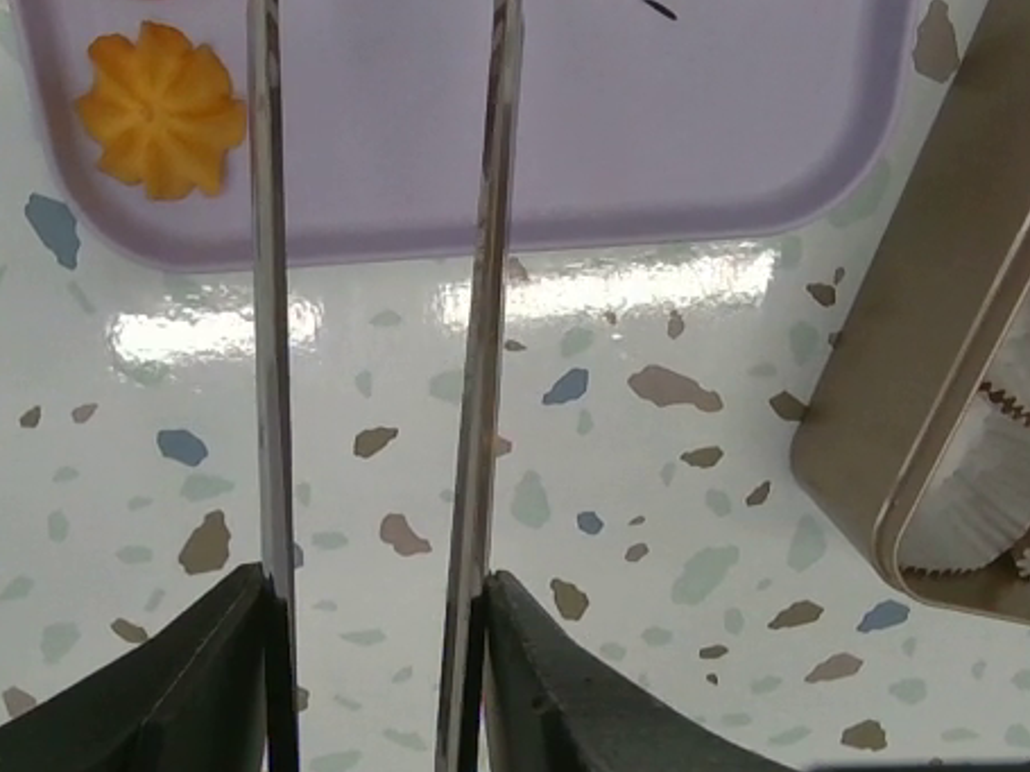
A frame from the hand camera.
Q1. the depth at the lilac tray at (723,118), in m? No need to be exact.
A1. 0.24 meters

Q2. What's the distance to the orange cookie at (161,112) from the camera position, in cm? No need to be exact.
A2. 22 centimeters

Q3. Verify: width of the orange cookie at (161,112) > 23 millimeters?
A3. Yep

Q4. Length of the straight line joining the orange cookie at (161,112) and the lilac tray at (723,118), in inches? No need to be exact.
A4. 6 inches

